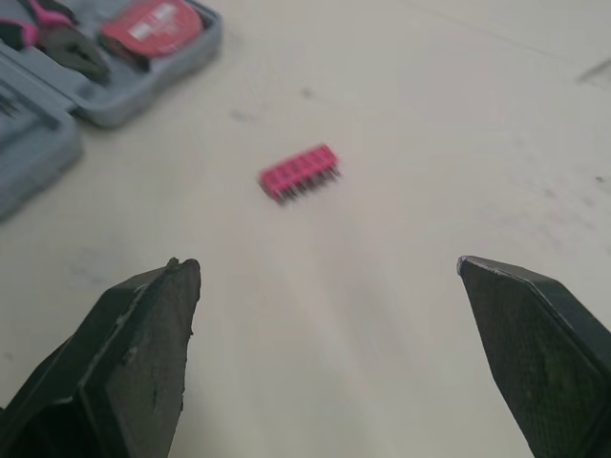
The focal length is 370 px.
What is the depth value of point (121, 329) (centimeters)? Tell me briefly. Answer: From the lens, point (121, 329) is about 6 cm away.
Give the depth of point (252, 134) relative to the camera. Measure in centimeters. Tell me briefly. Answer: The estimated depth of point (252, 134) from the camera is 24 cm.
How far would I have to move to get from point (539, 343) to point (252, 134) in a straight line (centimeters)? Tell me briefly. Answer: Measured in 3D, the distance from point (539, 343) to point (252, 134) is 20 cm.
